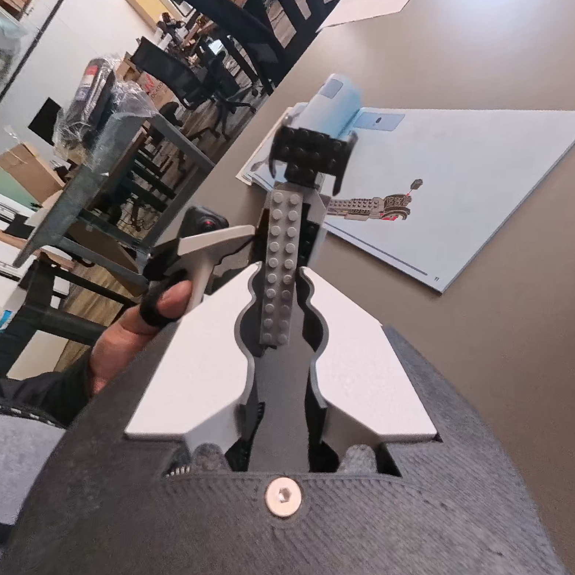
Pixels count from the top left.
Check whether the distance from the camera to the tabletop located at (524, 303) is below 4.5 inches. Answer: No.
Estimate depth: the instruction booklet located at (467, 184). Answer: Approx. 7.7 inches.
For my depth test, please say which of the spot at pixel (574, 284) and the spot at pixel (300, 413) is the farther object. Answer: The spot at pixel (300, 413).
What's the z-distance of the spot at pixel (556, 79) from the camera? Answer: Approx. 7.4 inches.
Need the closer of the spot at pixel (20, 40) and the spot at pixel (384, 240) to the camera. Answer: The spot at pixel (384, 240).
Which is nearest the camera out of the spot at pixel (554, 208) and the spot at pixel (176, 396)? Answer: The spot at pixel (176, 396).
